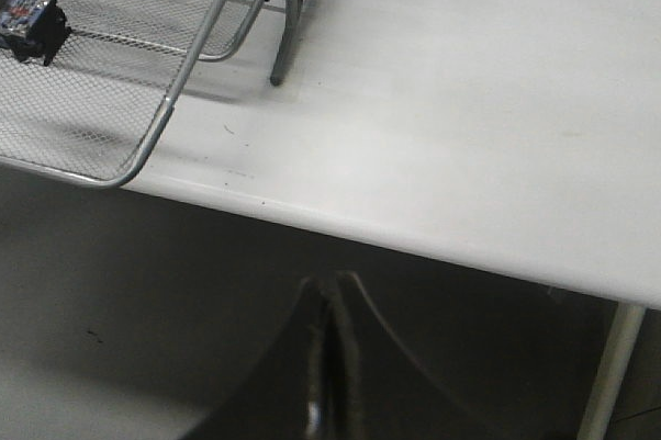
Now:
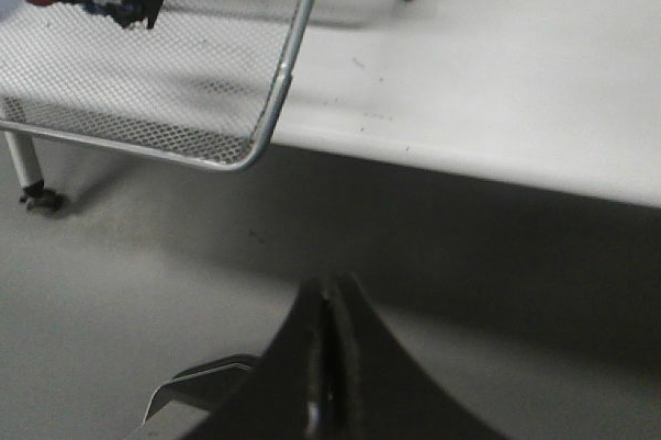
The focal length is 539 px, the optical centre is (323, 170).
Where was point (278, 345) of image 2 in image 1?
on the gripper
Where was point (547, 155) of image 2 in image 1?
[375, 214]
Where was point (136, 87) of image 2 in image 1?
[10, 128]
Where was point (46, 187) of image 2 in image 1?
out of view
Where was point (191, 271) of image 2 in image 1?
[14, 370]
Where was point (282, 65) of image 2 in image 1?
[166, 98]
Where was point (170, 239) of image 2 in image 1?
out of view
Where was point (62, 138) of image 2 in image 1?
out of view
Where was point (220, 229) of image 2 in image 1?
[56, 323]
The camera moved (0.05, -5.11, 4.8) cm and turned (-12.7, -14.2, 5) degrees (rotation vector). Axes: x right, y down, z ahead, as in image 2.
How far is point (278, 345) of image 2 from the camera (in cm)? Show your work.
Match in image 1: it moves with the camera, so can't triangulate
Depth by eye ≈ 8.4 cm
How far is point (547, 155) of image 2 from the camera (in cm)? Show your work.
Match in image 1: (375, 214)
Lens distortion: small
Corrected for the turn = (375, 214) rotated by (12.7, 14.2, -5) degrees = (516, 81)
Disparity in y = 81 - 155 = -74 px
Pixels from centre = 81 - 170 = -89 px
Depth = (focal length × move down - pixels from centre × move ahead) / disparity = (539 × (-5.11) - (-89) × 4.8) / (-74) = (-2754.29 - (-427.2)) / (-74) = -2327.09 / (-74) = 31.4 cm
